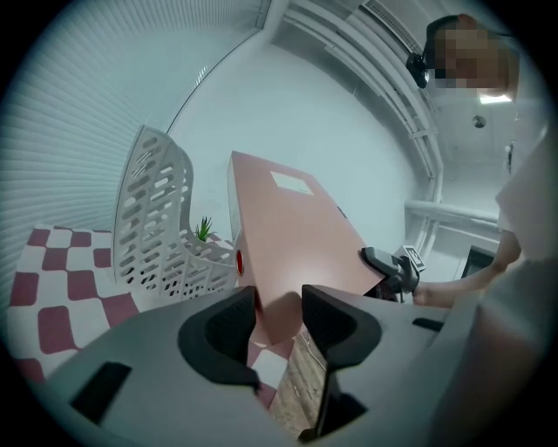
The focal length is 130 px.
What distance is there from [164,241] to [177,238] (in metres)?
0.025

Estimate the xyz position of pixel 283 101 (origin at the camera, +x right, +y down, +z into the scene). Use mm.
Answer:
(40, -1017, 873)

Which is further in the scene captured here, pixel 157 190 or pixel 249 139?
pixel 249 139

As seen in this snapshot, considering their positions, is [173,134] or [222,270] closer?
[222,270]

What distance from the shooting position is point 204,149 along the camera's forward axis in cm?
78.7

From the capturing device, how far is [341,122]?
3.431 ft

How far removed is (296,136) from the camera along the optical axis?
0.953m

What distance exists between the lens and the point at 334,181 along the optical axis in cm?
110.0

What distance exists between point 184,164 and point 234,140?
33.32 inches

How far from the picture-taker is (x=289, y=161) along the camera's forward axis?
971mm

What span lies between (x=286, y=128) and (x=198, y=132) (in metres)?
0.667

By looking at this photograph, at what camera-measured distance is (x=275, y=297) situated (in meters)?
0.097

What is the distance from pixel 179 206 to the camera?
0.190 meters

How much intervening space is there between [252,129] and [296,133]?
0.351m

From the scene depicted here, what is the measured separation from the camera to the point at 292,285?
0.349 feet

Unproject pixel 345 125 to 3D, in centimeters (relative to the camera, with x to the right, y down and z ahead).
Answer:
(67.0, -98.5, 106.4)

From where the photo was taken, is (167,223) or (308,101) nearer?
(167,223)

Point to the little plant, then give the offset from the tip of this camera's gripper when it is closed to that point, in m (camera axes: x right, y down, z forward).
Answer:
(204, 229), offset (-0.294, -0.030, 0.356)
